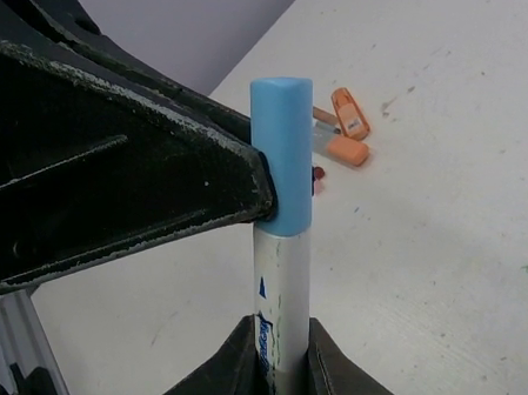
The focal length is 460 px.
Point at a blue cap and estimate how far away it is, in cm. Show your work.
Pixel: (280, 100)
Edges: (281, 78), (281, 235)
Apparent size = 235 − 78 = 157 px
Actual size ≈ 3.0 cm
Depth = focal length × actual size ÷ apparent size = 460 × 3.0 ÷ 157 = 8.8 cm
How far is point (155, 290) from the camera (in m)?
0.53
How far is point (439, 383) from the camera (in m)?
0.33
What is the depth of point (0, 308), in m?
0.67
